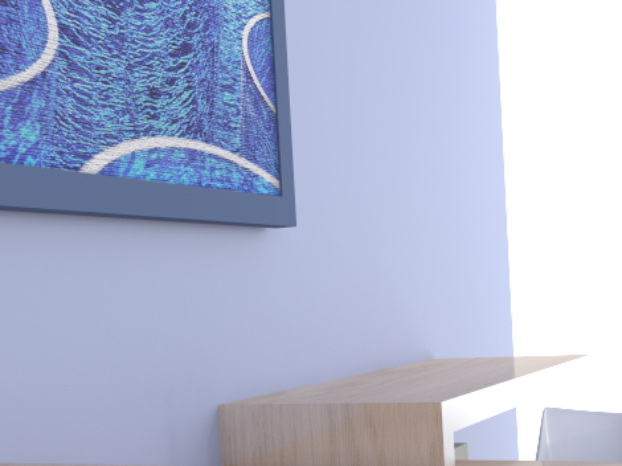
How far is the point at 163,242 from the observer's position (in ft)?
7.08

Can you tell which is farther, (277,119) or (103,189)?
(277,119)

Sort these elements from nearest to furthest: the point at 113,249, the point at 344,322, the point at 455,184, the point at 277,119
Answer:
1. the point at 113,249
2. the point at 277,119
3. the point at 344,322
4. the point at 455,184

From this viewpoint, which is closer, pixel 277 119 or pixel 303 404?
pixel 303 404

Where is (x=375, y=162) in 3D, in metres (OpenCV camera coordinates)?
(0.17, -0.19, 3.15)

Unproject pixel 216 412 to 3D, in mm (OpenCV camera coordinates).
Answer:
(-186, 352, 2282)

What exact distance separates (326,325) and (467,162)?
1.29m

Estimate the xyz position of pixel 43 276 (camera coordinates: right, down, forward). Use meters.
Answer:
(-0.42, 0.07, 1.83)

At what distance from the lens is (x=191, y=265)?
224 cm

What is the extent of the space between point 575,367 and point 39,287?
5.62 ft

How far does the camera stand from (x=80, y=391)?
6.19 ft

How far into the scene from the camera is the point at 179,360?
2172mm

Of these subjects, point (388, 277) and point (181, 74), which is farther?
point (388, 277)

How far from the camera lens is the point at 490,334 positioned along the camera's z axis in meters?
4.01

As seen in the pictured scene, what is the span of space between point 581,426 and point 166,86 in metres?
1.07

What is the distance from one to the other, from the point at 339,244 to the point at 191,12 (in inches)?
34.8

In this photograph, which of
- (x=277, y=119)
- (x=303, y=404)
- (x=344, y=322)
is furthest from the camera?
(x=344, y=322)

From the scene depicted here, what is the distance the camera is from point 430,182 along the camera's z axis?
3.55 m

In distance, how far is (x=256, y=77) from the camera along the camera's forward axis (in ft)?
7.87

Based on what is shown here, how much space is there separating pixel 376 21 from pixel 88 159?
1.55 metres

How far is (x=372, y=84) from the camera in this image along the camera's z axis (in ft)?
10.4

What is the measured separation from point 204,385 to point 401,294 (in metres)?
1.12

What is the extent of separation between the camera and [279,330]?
101 inches
